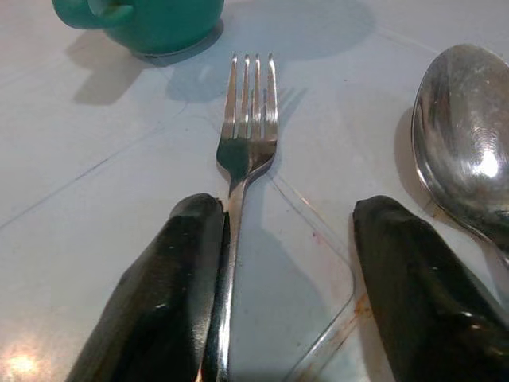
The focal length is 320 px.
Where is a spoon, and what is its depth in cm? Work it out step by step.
Location: (460, 131)
Edge pixels: (460, 44), (460, 224)
Size in pixels = 224 − 44 = 180 px
True size ≈ 6.0 cm
Depth = focal length × true size / size in pixels = 320 × 6.0 / 180 = 10.7 cm
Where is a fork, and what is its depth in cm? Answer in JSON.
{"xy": [248, 119], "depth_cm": 13.0}
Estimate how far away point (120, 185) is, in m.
0.121
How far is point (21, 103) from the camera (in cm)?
16.4
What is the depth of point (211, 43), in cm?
18.0
